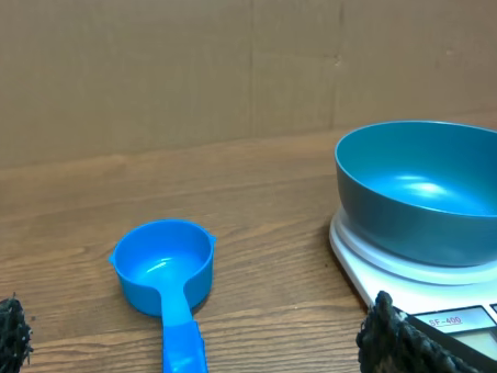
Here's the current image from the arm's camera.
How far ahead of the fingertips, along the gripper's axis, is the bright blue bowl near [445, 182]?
approx. 10.1 in
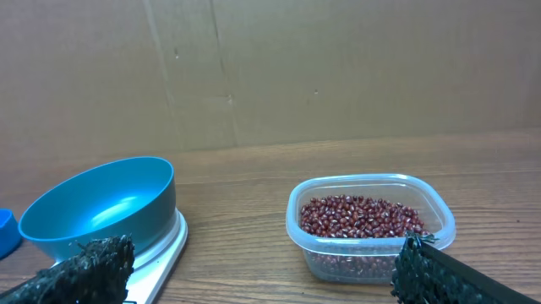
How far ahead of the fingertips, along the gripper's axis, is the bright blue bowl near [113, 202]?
approx. 10.1 in
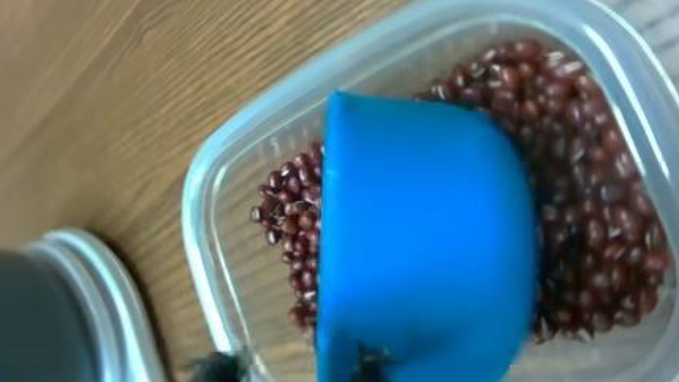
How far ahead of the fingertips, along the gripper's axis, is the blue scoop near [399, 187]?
approx. 1.4 in
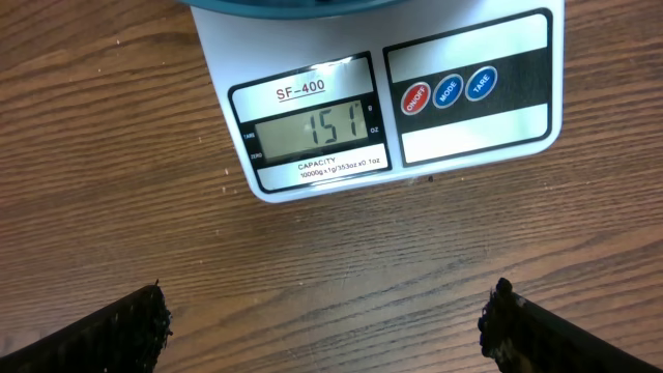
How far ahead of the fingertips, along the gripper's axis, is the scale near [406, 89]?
approx. 3.3 in
